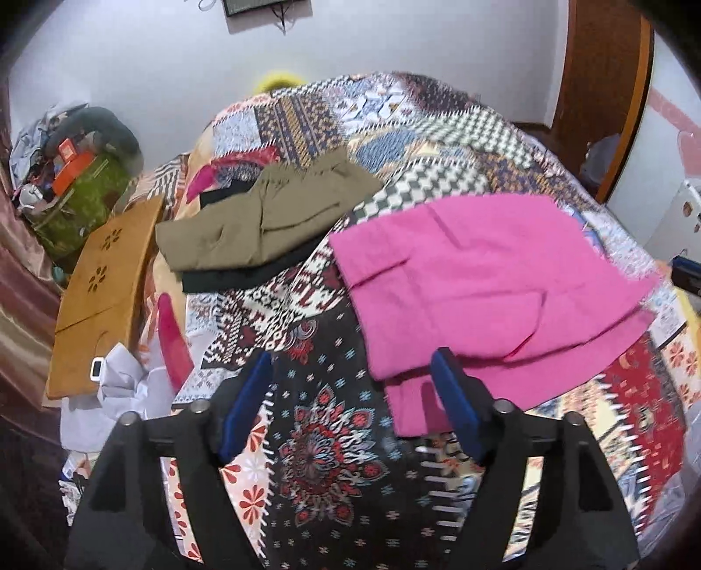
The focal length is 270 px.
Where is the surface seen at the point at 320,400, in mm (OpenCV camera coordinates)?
(-24, 86, 185)

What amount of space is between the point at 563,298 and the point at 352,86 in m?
0.737

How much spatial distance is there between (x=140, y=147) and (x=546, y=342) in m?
1.791

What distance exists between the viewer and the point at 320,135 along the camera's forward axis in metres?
0.550

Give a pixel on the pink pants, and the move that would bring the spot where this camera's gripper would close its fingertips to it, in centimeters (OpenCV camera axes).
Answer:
[482,281], offset (9.6, -3.6, 5.3)

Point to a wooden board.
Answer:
[105,281]

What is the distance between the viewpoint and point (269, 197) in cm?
40.6

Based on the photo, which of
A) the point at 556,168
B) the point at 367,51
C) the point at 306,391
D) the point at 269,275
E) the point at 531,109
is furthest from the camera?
the point at 531,109

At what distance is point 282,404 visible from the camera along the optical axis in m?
0.210

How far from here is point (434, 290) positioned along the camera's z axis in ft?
0.608

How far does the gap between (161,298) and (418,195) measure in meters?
0.377

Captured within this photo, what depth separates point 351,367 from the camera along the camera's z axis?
188 mm

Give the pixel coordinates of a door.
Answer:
[600,88]

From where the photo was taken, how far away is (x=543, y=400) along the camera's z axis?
0.404 ft

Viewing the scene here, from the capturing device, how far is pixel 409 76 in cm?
55.8

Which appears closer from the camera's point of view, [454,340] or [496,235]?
[454,340]

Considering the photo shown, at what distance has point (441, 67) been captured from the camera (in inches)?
46.61

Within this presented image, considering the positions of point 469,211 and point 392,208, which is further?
point 392,208

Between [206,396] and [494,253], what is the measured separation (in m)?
0.311

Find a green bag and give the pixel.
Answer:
[83, 202]

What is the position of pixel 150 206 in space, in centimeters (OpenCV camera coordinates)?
(-52.3, -19.9, 53.8)
